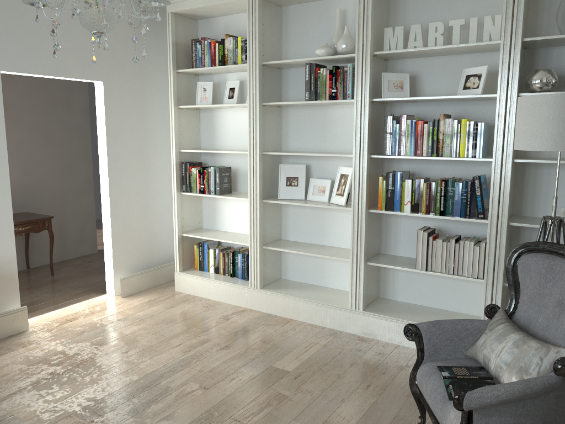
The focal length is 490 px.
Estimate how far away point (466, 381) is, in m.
2.231
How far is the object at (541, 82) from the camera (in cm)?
302.9
